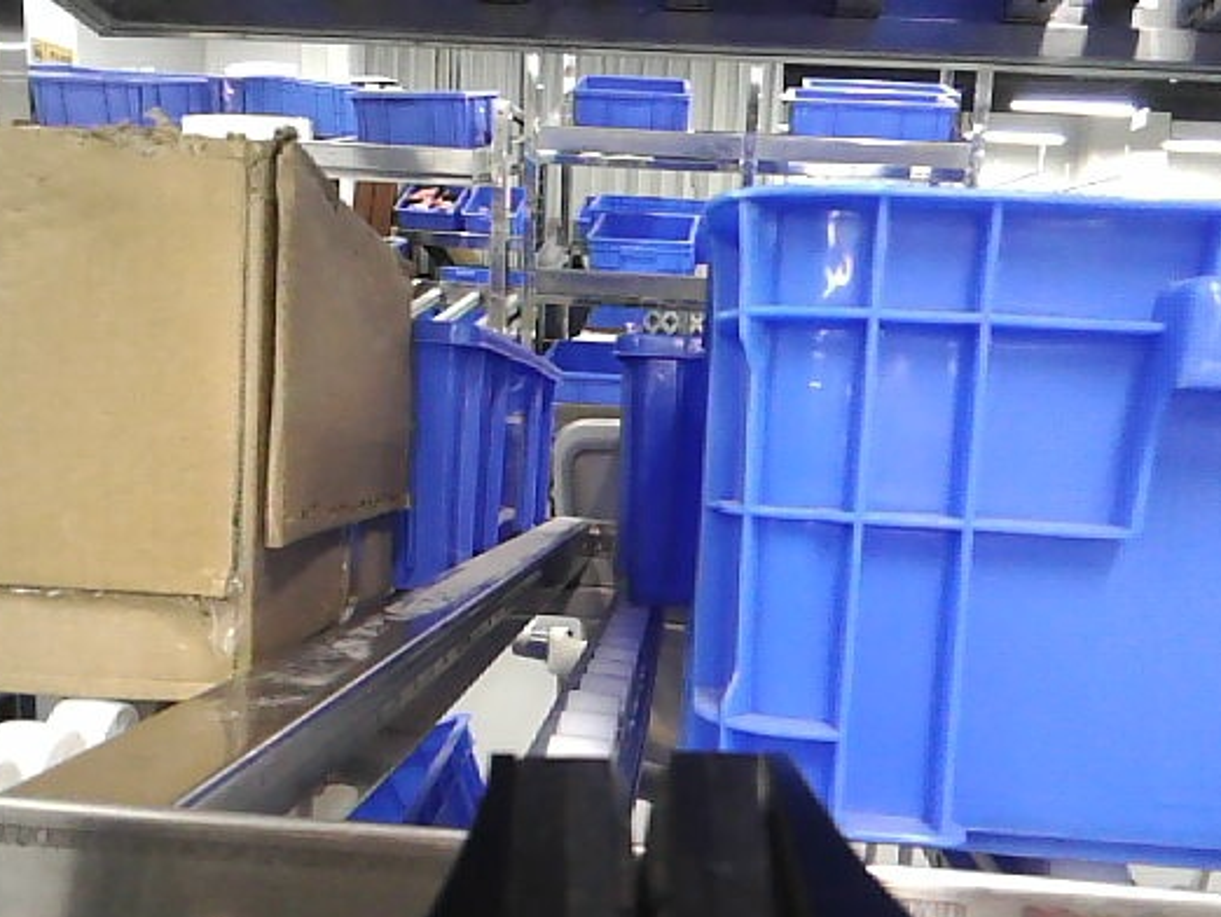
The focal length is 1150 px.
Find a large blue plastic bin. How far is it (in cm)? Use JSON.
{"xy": [1037, 518], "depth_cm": 30.5}
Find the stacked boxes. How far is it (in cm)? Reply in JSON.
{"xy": [99, 373], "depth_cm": 39.4}
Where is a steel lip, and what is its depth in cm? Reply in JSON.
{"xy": [99, 913], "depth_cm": 24.2}
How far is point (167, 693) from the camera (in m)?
0.41
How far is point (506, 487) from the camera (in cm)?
83.8
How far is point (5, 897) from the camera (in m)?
0.24
